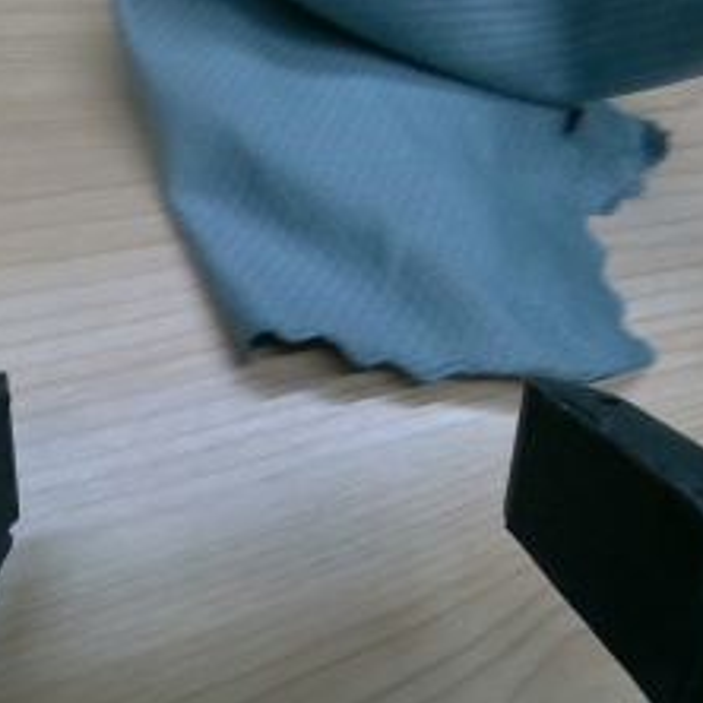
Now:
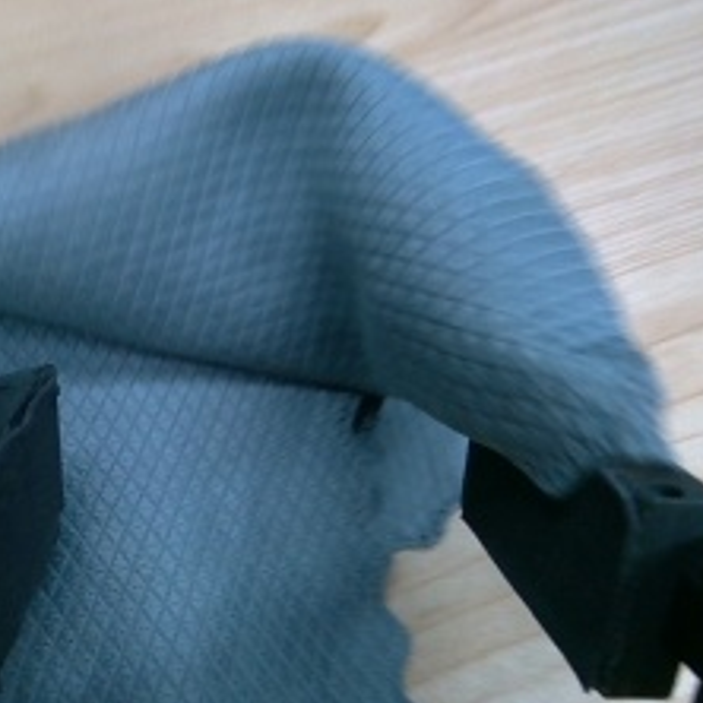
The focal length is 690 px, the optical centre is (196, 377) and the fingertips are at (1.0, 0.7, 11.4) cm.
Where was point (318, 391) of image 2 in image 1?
[536, 106]
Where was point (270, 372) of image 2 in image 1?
[502, 86]
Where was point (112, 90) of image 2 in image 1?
out of view
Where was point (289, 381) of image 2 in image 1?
[515, 97]
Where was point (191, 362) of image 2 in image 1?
[446, 77]
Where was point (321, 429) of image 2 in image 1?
[534, 130]
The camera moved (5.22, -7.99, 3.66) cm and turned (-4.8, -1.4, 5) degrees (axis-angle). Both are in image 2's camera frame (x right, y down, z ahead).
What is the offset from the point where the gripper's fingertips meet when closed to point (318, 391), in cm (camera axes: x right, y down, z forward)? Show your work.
Match in image 1: (536, 106)
Lens distortion: small
Without the rotation = (536, 106) rotated by (4.8, 1.4, -5) degrees = (542, 2)
Parallax in y = 2 − 391 = -389 px
Pixels from centre = 2 − 377 = -375 px
Depth = (focal length × move down − pixels from centre × move ahead) / parallax = (690 × (-7.99) − (-375) × 3.66) / (-389) = (-5513.1 − (-1372.5)) / (-389) = -4140.6 / (-389) = 10.6 cm
Right of the camera = (x − centre x) × depth / focal length = (318 − 196) × 10.6 / 690 = 1.9 cm
Down from the camera = (y − centre y) × depth / focal length = (391 − 377) × 10.6 / 690 = 0.2 cm
Offset = (right, down, depth) − fingertips = (1.9, 0.2, 10.6) − (1.0, 0.7, 11.4) = (0.9, -0.5, -0.8) cm
Between the fingers? yes
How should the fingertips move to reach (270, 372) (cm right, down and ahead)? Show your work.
Match in image 1: (502, 86)
Lens distortion: small
Without the rotation = (502, 86) rotated by (4.8, 1.4, -5) degrees = (505, -17)
Parallax in y = -17 − 372 = -389 px
Pixels from centre = -17 − 377 = -394 px
Depth = (focal length × move down − pixels from centre × move ahead) / parallax = (690 × (-7.99) − (-394) × 3.66) / (-389) = (-5513.1 − (-1442.04)) / (-389) = -4071.06 / (-389) = 10.5 cm
Right of the camera = (x − centre x) × depth / focal length = (270 − 196) × 10.5 / 690 = 1.1 cm
Down from the camera = (y − centre y) × depth / focal length = (372 − 377) × 10.5 / 690 = -0.1 cm
Offset = (right, down, depth) − fingertips = (1.1, -0.1, 10.5) − (1.0, 0.7, 11.4) = (0.1, -0.8, -0.9) cm
Between the fingers? maybe
